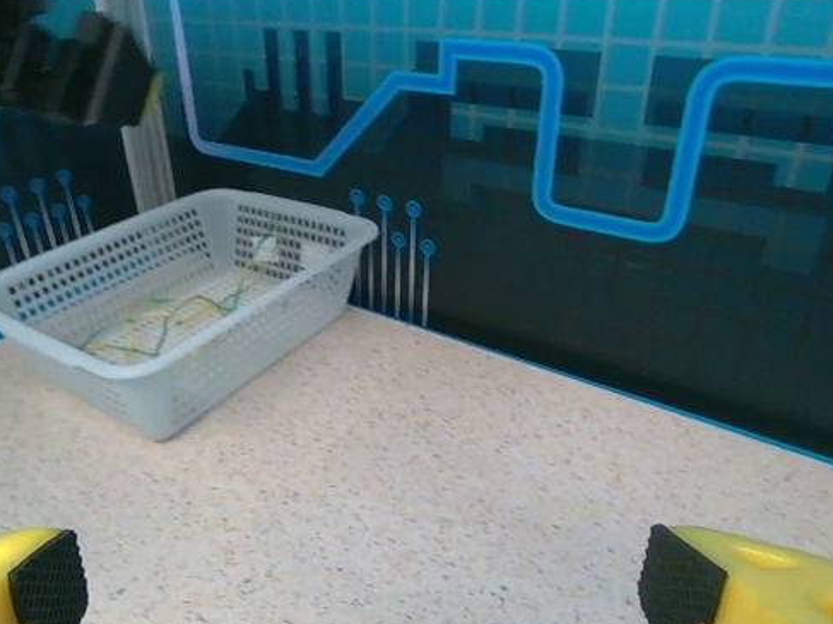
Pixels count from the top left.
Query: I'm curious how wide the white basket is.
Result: 359 mm
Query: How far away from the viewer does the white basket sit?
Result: 847 mm
